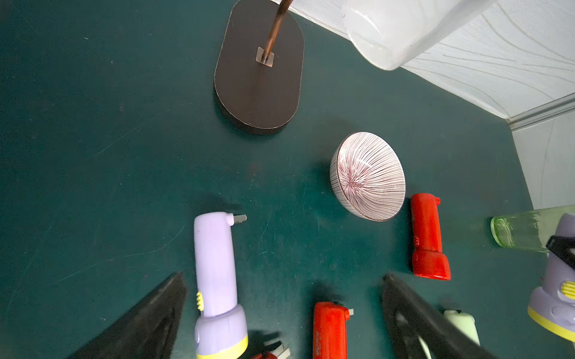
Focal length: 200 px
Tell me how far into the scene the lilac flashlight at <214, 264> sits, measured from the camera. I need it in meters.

0.190 meters.

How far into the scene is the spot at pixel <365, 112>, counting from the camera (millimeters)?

369 millimeters.

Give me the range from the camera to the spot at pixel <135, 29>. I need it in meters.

0.253 meters.

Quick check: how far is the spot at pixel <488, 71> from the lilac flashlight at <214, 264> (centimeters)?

67.4 centimeters.

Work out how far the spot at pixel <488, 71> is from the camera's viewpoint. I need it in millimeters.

464 millimeters.

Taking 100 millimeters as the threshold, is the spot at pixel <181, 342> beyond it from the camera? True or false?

True.

